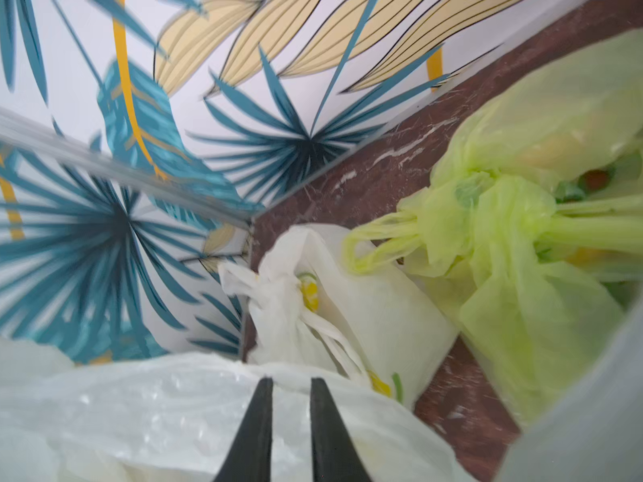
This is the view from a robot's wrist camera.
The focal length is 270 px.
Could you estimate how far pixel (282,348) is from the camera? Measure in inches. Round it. roughly 11 inches
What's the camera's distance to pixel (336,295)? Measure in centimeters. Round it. roughly 27 centimeters
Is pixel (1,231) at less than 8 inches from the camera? nope
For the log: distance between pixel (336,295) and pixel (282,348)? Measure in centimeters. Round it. roughly 8 centimeters
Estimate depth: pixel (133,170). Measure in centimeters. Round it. roughly 53 centimeters
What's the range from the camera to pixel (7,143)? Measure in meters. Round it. roughly 0.41 meters
